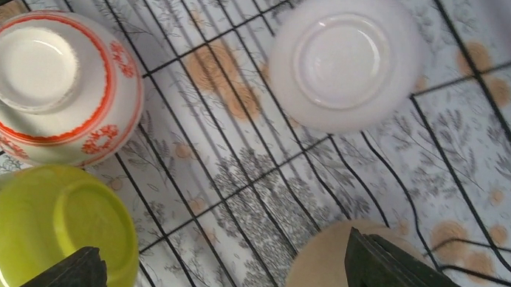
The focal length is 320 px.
Q1. Someone sees this photo directly on a screen. Which half, right or left, should they look at to find the white bowl at [348, 53]?
A1. right

Q2. To drag the yellow-green bowl at [39, 212] toward the middle of the image, which side of it do you hold, left or right?
A2. right

